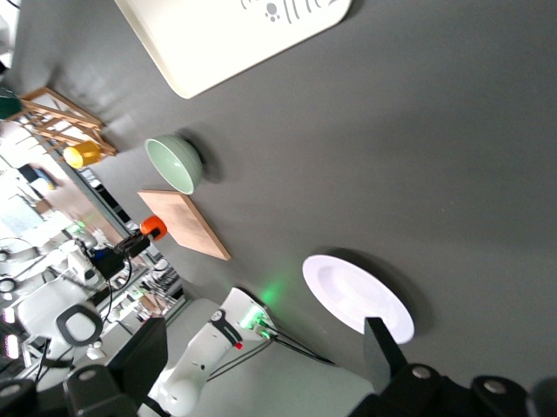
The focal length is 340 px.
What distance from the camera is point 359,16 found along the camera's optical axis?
0.304 m

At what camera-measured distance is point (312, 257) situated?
58.6cm

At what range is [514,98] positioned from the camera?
269 millimetres

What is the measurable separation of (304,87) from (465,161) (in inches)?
7.66

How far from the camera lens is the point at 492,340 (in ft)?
1.584

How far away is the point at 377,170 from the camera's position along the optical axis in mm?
412

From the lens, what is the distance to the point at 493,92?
0.276 metres

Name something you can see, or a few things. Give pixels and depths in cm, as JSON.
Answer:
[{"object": "plate", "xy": [356, 298], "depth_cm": 62.9}]

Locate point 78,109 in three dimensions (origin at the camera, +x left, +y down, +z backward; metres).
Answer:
(0.578, -0.288, -0.951)

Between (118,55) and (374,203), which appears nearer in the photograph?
(374,203)

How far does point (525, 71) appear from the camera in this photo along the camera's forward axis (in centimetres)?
25.3

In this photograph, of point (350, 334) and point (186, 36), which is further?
point (350, 334)

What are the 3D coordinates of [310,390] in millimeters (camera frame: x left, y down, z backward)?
(-85, 536, -990)

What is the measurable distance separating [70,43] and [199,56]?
1.419ft

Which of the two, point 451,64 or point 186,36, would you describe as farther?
point 186,36

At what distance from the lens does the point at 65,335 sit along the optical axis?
2.072ft

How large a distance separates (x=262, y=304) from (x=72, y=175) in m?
1.433

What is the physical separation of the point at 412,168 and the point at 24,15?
932 millimetres
